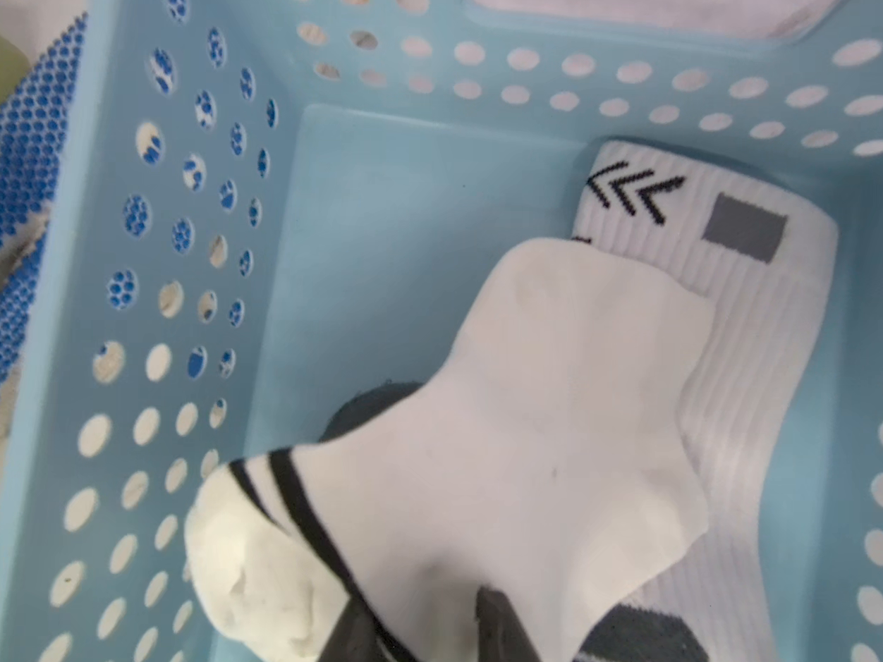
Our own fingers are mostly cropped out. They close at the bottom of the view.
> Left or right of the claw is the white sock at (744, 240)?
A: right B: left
A
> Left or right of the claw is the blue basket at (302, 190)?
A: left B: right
A
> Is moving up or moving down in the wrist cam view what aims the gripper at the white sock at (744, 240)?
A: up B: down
A
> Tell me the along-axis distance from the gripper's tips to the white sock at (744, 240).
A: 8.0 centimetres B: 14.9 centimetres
A
